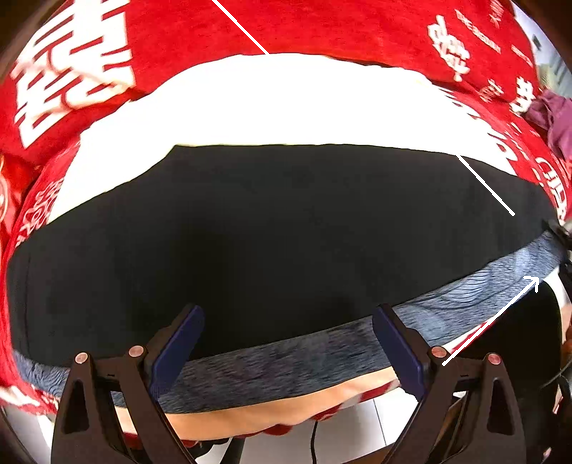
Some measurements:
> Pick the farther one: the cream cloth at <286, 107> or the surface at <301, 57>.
The farther one is the surface at <301, 57>.
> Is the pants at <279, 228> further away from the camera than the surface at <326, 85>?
No
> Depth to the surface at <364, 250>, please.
About 15.6 cm from the camera.
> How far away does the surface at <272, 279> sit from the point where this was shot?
About 14.8 cm from the camera.
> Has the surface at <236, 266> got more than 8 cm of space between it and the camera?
Yes
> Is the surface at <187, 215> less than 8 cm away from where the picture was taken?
No
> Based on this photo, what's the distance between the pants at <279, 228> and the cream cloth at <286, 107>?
Looks like 19.9 cm.
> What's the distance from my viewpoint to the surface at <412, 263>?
About 15.4 cm.
